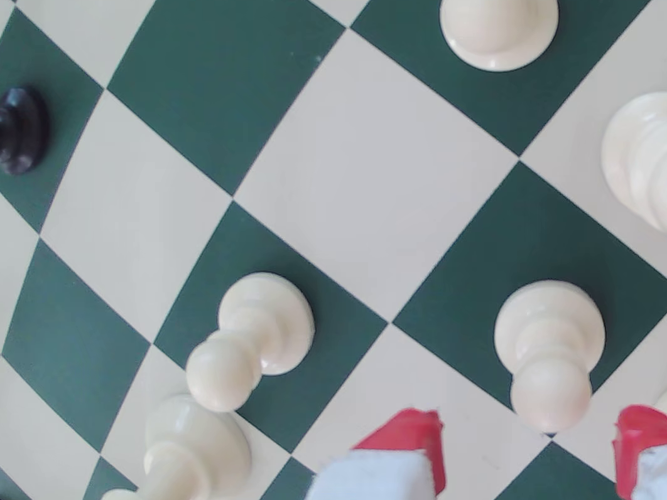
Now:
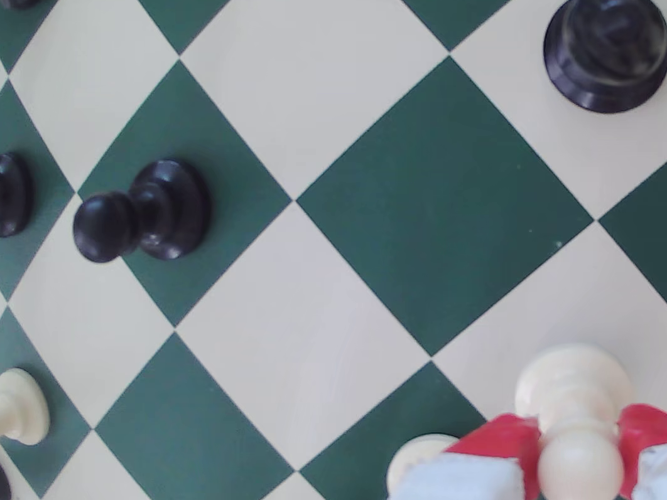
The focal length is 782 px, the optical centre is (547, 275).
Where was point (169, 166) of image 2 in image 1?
[16, 93]
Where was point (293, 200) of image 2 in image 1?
[105, 88]
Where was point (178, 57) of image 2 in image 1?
[14, 4]
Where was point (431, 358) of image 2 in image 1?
[232, 198]
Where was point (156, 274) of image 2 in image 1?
[17, 189]
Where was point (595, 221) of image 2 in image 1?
[347, 28]
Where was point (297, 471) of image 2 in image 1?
[152, 344]
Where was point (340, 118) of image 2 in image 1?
[130, 7]
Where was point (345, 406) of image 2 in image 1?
[174, 266]
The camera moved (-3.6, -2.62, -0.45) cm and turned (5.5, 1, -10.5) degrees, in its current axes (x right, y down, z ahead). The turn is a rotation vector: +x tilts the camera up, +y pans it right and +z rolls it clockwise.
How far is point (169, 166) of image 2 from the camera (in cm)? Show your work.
Match in image 1: (16, 93)
Lens distortion: too large to triangulate
Depth by eye ≈ 12.3 cm
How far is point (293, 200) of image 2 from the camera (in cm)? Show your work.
Match in image 1: (105, 88)
Lens distortion: too large to triangulate
Depth by eye ≈ 12.8 cm
